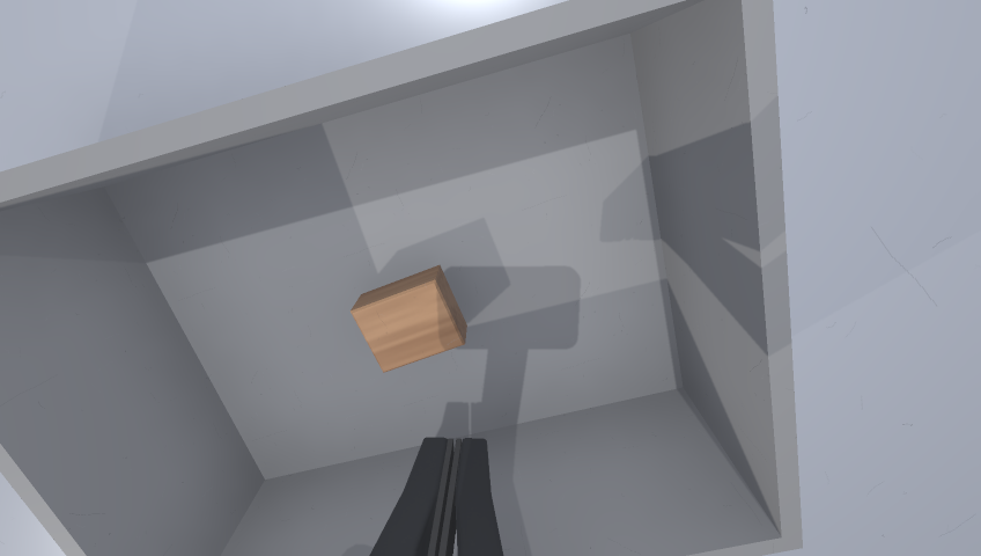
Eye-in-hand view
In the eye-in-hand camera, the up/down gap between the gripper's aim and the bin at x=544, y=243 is 0.049 m up.
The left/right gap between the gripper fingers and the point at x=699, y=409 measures 0.088 m right.
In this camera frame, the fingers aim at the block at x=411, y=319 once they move up.
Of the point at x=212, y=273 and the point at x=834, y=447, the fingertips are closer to the point at x=212, y=273.
